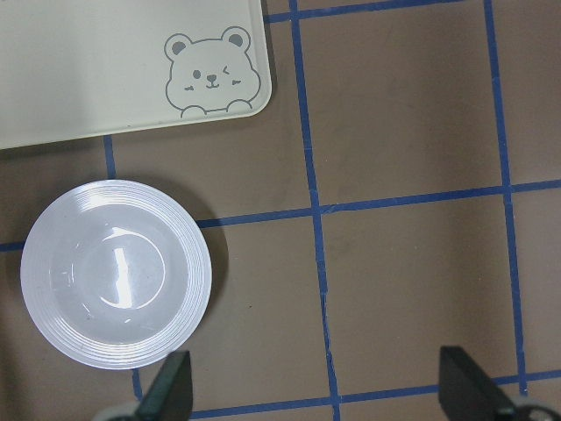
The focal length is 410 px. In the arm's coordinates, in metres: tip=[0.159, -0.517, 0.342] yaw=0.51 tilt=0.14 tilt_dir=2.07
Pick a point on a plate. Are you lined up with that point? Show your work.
Plate: pixel (116, 260)
Where the gripper would land: (293, 265)
Offset right in the image ~ -0.216 m
Offset up in the image ~ 0.011 m
Image right, in the arm's axes = (cos(yaw), sin(yaw)) = (cos(0.51), sin(0.51)) = (0.873, 0.488)
Image up, in the arm's axes = (-sin(yaw), cos(yaw)) = (-0.488, 0.873)
Move = offset right * image right + offset up * image up = -0.216 * (0.873, 0.488) + 0.011 * (-0.488, 0.873) = (-0.194, -0.096) m
Target = tip + move = (0.159, -0.517) + (-0.194, -0.096) = (-0.035, -0.613) m
Length of the move = sqrt((-0.194)**2 + (-0.096)**2) = 0.216 m
Lined up (within 0.02 m)? 0.216 >= 0.02, so no
